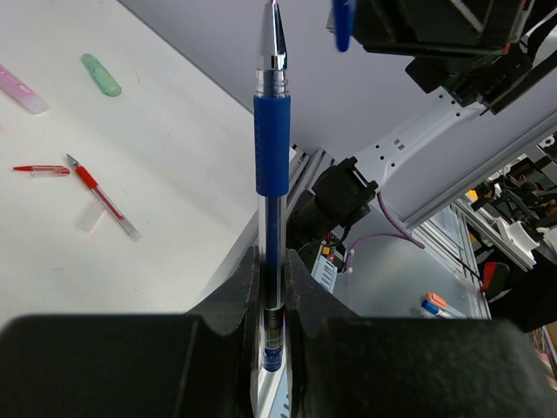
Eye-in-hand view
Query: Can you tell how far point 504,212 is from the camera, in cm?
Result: roughly 131.9 cm
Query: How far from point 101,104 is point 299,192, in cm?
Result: roughly 36.6 cm
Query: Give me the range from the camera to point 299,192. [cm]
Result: roughly 66.3 cm
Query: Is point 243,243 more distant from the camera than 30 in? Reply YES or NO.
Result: NO
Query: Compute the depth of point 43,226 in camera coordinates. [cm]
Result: roughly 34.0 cm
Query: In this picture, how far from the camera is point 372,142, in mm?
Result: roughly 796 mm
